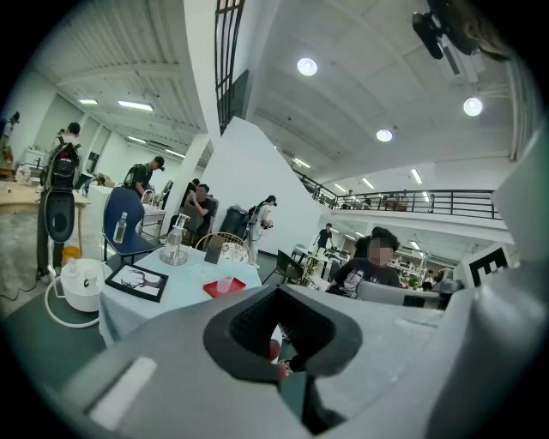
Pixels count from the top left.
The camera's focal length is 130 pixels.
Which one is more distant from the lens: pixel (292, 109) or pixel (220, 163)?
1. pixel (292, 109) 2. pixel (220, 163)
1
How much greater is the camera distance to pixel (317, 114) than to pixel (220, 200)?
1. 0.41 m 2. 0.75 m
2
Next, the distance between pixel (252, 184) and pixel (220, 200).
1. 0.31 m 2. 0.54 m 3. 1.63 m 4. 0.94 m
4
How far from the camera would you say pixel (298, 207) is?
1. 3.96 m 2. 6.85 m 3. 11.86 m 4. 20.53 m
1
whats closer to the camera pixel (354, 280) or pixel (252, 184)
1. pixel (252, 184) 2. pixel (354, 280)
2
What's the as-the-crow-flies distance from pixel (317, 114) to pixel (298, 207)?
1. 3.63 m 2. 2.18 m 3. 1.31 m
1
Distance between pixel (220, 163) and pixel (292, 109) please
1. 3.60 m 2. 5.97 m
1
